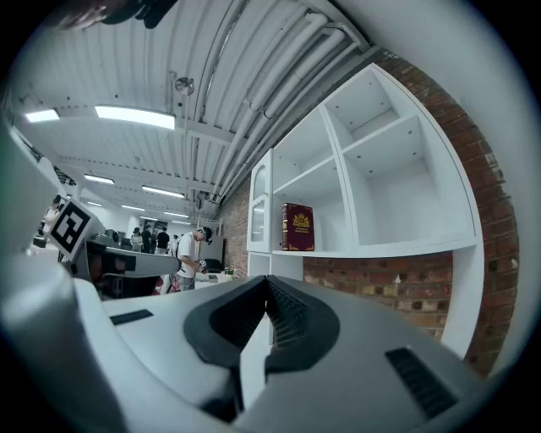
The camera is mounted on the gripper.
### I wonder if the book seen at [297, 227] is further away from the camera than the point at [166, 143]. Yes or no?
no

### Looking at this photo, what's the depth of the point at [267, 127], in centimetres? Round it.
127

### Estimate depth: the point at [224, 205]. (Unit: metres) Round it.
3.52

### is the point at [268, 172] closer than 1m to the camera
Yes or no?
yes

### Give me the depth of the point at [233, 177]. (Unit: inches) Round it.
90

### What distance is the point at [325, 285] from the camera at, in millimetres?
646

